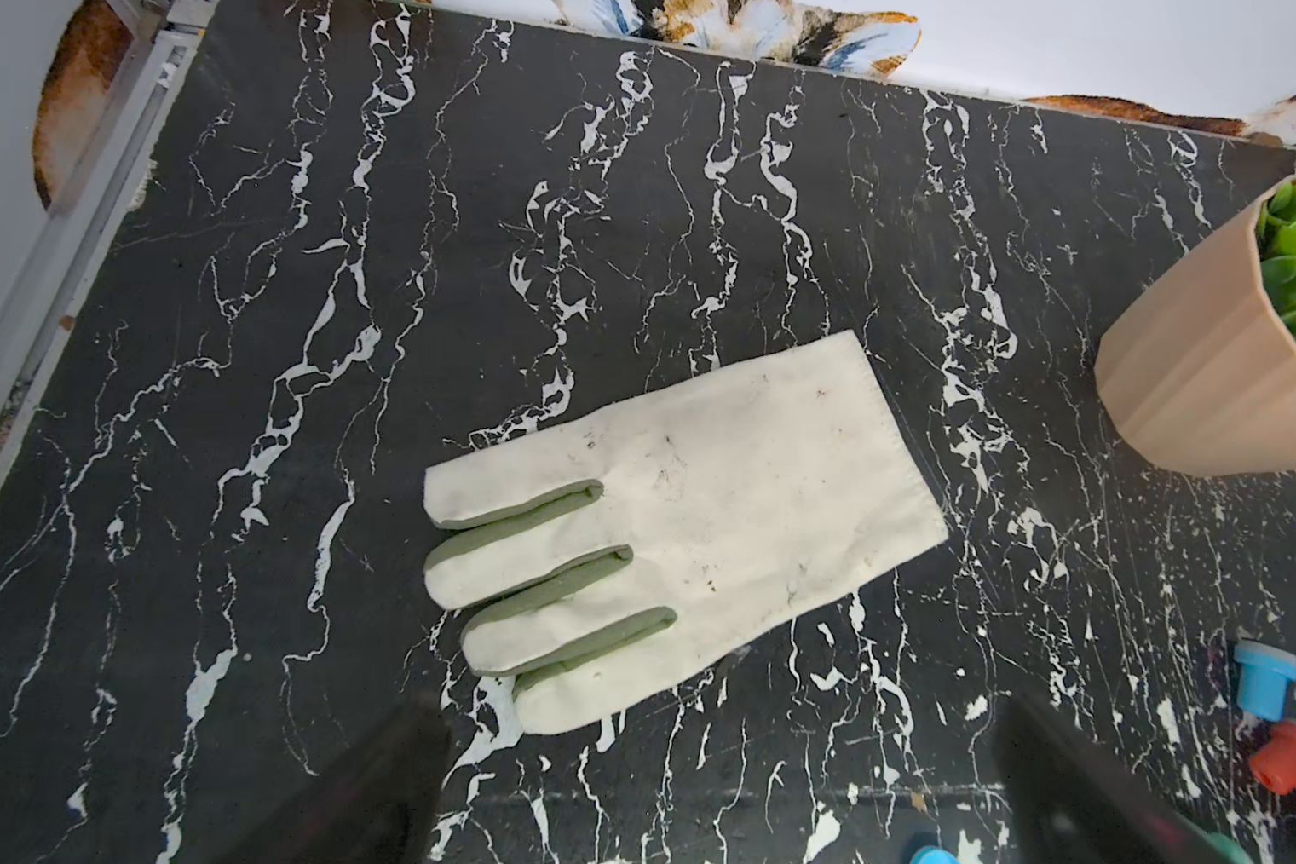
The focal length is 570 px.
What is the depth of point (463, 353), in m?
0.318
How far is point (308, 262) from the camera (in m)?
0.322
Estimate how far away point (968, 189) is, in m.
0.421
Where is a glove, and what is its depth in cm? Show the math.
Pixel: (688, 522)
Edges: (476, 613), (891, 413)
Apparent span = √((891 − 476)² + (613 − 413)²) = 461 px
True span ≈ 24.0 cm
Depth = focal length × true span / apparent span = 570 × 24.0 / 461 = 29.7 cm
